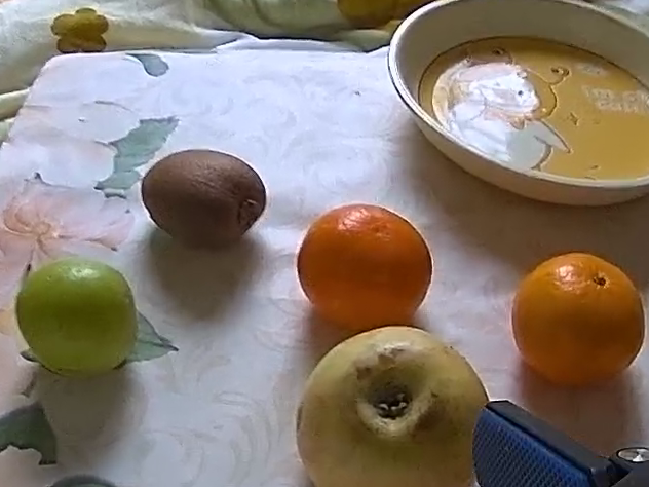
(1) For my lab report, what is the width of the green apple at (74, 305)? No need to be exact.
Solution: 50 millimeters
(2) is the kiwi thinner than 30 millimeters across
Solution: no
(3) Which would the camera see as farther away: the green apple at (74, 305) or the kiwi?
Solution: the kiwi
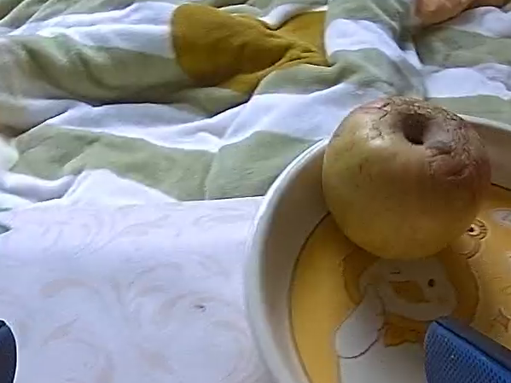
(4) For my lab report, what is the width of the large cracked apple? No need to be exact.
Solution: 67 millimeters
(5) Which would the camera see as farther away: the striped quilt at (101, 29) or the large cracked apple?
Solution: the striped quilt
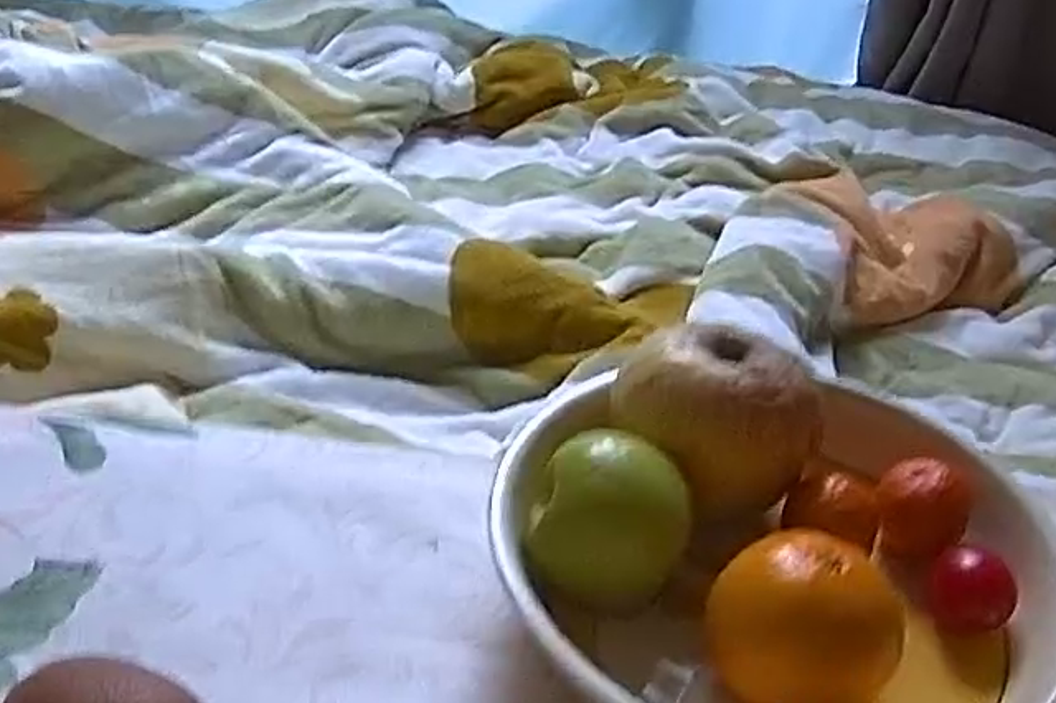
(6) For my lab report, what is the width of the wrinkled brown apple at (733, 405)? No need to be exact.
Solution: 65 millimeters
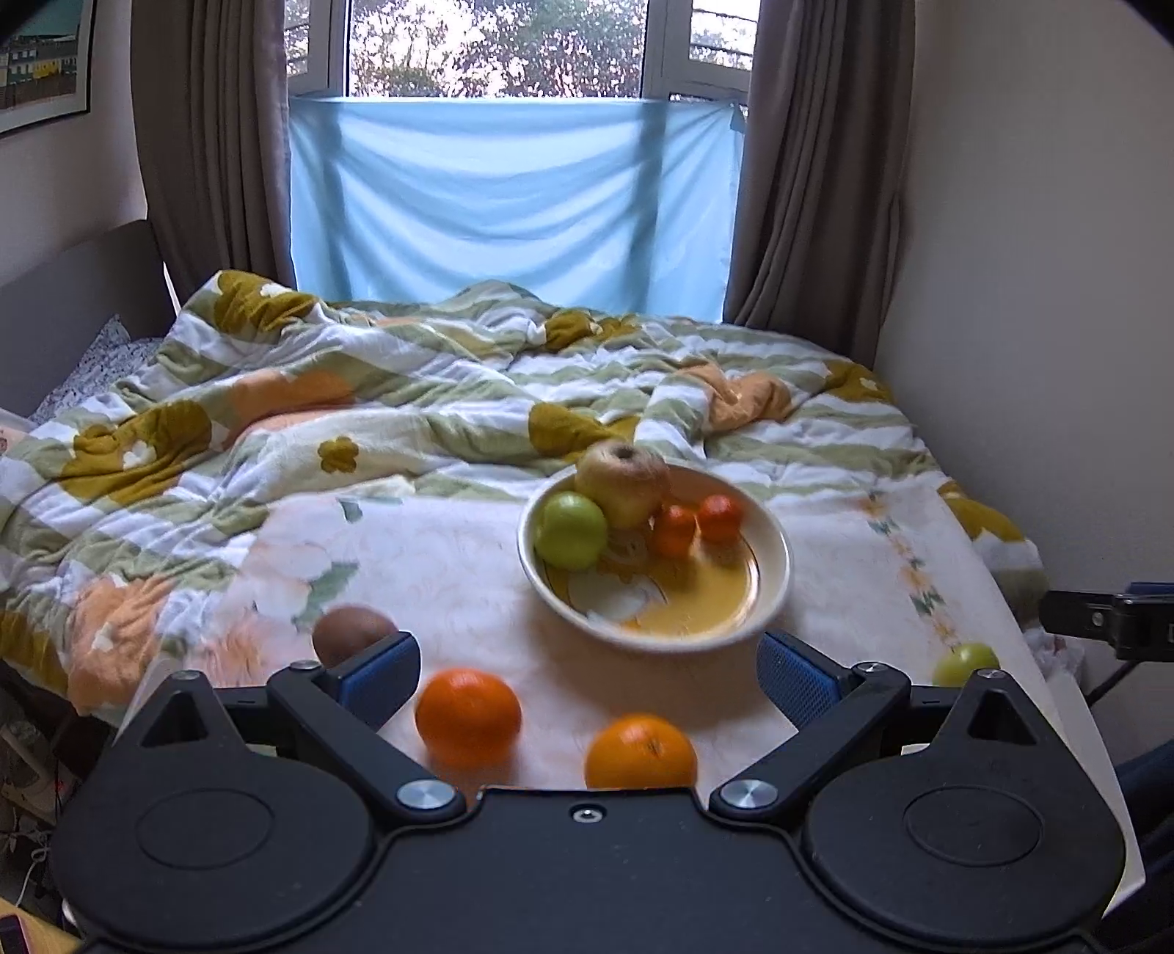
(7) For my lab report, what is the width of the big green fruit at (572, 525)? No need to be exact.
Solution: 47 millimeters
